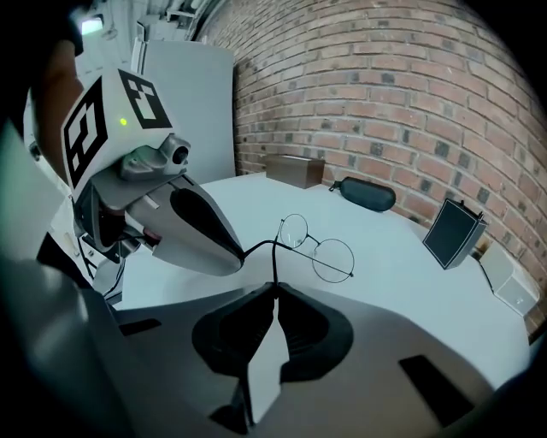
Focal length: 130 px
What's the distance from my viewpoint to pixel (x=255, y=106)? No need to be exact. 571 millimeters.
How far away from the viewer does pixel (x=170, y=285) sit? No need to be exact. 137 millimeters.
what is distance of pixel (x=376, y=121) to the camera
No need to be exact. 274 millimeters.
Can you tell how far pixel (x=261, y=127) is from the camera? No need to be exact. 608 millimeters.
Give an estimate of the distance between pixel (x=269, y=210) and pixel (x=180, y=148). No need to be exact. 228 millimeters.
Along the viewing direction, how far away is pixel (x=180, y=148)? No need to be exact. 92 millimeters.
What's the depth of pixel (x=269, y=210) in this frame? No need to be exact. 304 millimeters.
